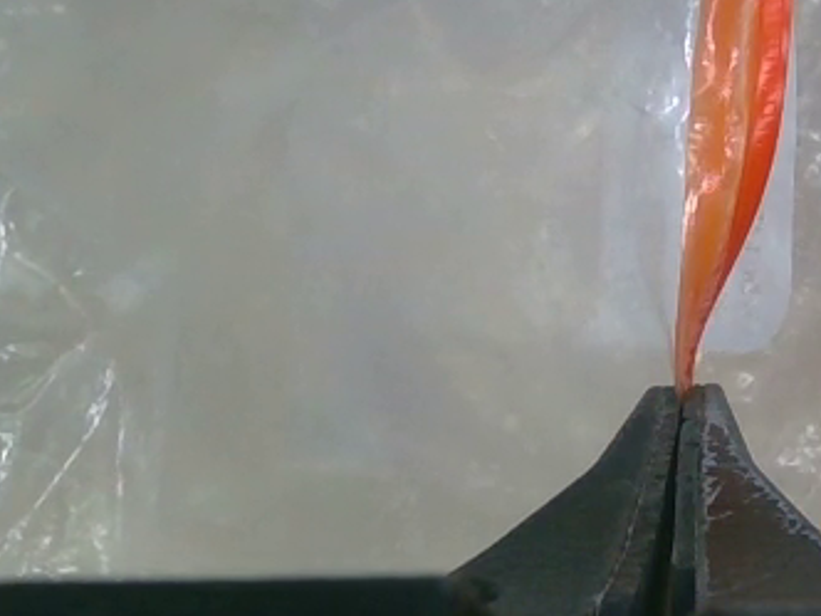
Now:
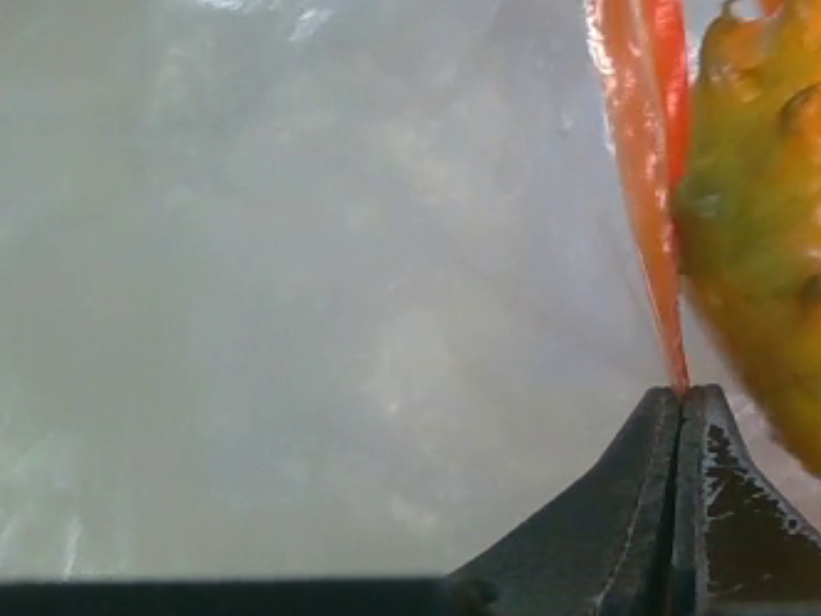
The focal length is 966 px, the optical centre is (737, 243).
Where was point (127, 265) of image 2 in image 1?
[270, 295]
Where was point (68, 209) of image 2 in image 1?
[211, 242]
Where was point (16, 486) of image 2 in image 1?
[180, 520]
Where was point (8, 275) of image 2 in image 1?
[161, 312]
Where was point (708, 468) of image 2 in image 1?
on the gripper
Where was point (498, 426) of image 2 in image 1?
hidden
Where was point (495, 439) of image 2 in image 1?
hidden
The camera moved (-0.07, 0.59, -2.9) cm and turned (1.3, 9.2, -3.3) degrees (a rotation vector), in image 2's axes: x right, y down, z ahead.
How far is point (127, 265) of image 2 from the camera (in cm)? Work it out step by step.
Match in image 1: (270, 295)
Lens distortion: too large to triangulate
Depth by eye ≈ 30.5 cm
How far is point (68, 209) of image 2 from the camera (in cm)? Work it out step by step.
Match in image 1: (211, 242)
Lens distortion: too large to triangulate
Depth by eye ≈ 30.0 cm
